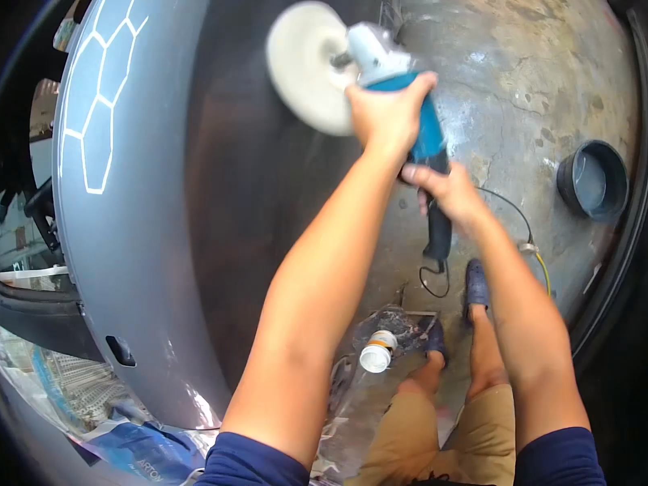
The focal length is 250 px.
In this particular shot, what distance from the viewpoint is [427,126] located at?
0.282m

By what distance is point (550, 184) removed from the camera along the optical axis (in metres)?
0.649

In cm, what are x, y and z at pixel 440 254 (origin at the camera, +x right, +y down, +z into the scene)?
(19.7, 1.9, 39.0)

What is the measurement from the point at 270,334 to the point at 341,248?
0.109m

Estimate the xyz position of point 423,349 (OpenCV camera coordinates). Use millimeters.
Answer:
(445, 486, 996)

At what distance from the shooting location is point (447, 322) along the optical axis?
981 mm

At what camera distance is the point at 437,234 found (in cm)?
37.8

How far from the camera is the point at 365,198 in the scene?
0.830ft

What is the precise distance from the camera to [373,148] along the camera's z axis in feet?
0.857

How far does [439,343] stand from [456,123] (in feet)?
3.026

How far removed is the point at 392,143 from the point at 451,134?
76.7 cm

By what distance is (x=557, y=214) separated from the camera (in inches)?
25.86

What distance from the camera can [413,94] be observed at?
0.241m

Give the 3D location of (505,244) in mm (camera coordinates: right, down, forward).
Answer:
(233, 0, 260)

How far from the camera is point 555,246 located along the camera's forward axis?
0.672m

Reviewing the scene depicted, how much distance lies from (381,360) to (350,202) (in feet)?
2.220

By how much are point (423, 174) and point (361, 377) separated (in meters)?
1.213
